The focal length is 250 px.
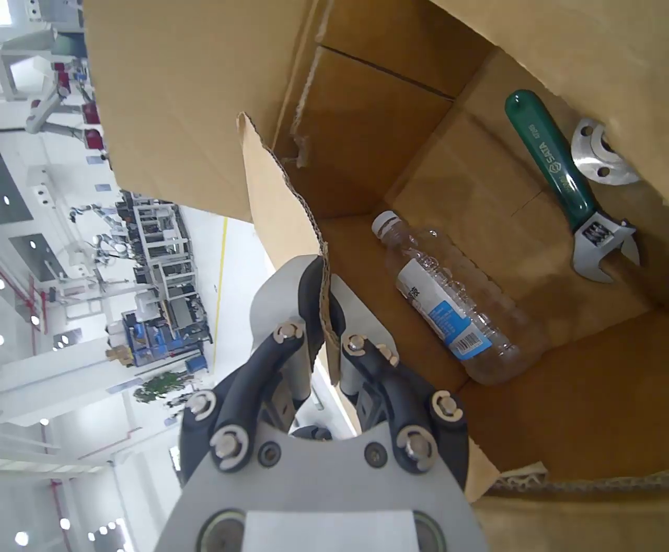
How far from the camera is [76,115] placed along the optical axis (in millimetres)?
2800

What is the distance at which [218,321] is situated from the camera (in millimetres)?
3973

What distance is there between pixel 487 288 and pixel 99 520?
931.9 centimetres

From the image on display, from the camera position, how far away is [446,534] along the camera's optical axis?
1.93 inches

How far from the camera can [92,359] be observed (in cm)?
499.5

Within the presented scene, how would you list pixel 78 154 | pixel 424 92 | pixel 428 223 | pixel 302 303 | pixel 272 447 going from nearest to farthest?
1. pixel 272 447
2. pixel 302 303
3. pixel 424 92
4. pixel 428 223
5. pixel 78 154

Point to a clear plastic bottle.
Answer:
[449, 308]

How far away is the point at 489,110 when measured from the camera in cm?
20.6

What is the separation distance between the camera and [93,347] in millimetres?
5068

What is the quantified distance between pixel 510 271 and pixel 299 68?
24.0cm

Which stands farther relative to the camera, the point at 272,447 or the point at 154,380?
the point at 154,380

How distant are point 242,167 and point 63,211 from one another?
7.495m

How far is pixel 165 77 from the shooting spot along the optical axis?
148mm

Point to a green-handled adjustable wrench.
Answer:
[562,168]

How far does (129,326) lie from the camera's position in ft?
16.967

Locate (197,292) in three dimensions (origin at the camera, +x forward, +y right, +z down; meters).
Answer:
(4.872, -2.537, 0.278)

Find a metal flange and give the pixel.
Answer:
[588,162]

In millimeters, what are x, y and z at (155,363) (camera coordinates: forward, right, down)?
(5382, -3783, 1888)

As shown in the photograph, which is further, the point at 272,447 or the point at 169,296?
the point at 169,296

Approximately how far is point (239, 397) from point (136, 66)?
0.663 ft
